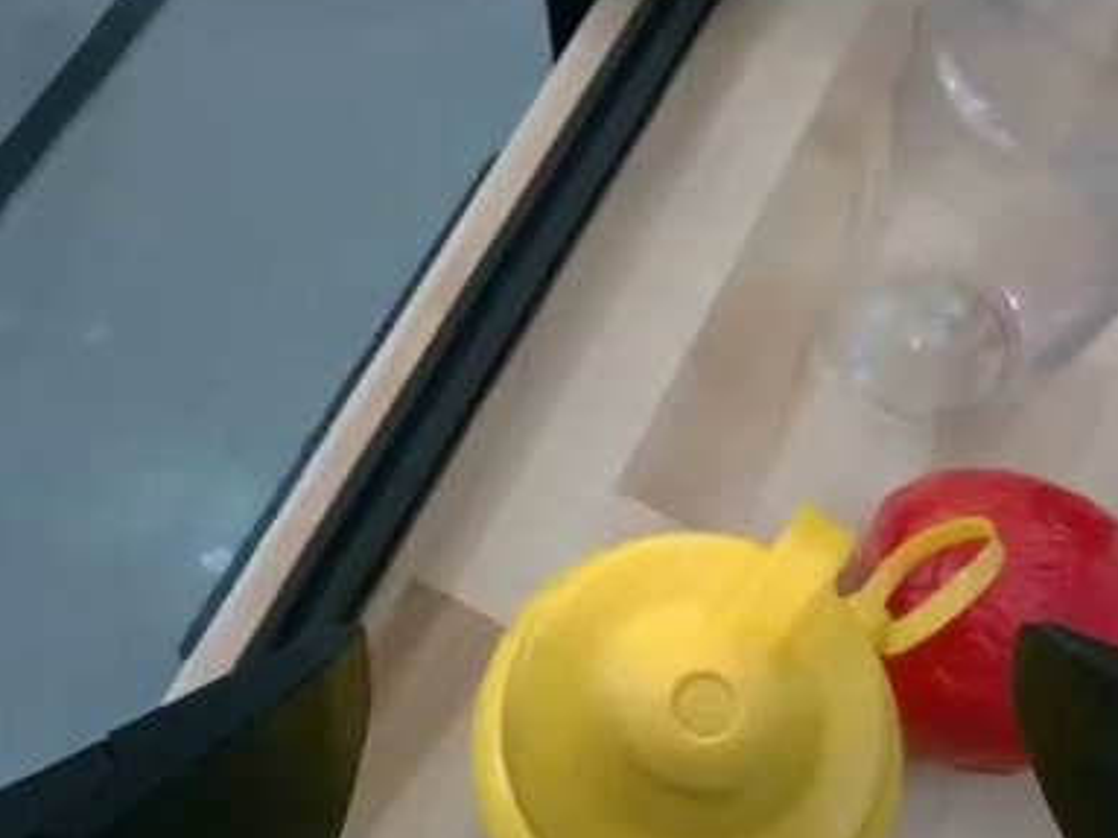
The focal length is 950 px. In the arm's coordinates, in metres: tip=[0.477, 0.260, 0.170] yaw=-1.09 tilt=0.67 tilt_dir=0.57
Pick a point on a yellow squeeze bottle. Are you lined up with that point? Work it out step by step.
Yellow squeeze bottle: pixel (687, 746)
Going straight down, the gripper lands at: (700, 659)
Offset right in the image ≈ -0.002 m
Offset up in the image ≈ -0.010 m
Image right, in the arm's axes = (cos(yaw), sin(yaw)) = (cos(-1.09), sin(-1.09)) = (0.462, -0.887)
Image up, in the arm's axes = (-sin(yaw), cos(yaw)) = (0.887, 0.462)
Move = offset right * image right + offset up * image up = -0.002 * (0.462, -0.887) + (-0.010) * (0.887, 0.462) = (-0.010, -0.003) m
Target = tip + move = (0.477, 0.260) + (-0.010, -0.003) = (0.467, 0.257) m
Distance to move = sqrt((-0.010)^2 + (-0.003)^2) = 0.010 m
Lined up (within 0.02 m)? 0.010 < 0.02, so yes
